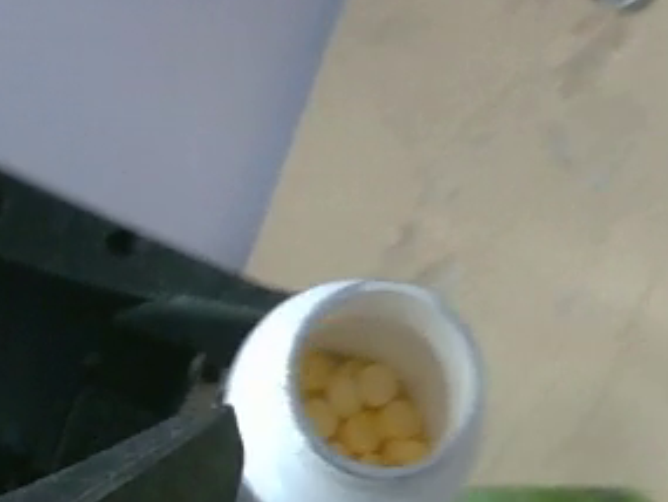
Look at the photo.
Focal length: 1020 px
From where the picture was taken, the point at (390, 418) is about 19.5 centimetres away.
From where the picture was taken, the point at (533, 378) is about 57.2 centimetres away.
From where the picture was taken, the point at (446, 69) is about 68.5 centimetres away.
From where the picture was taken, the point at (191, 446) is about 13.1 centimetres away.
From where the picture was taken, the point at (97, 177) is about 79.8 centimetres away.
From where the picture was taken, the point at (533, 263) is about 58.6 centimetres away.
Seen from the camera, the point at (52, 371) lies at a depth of 27.7 centimetres.
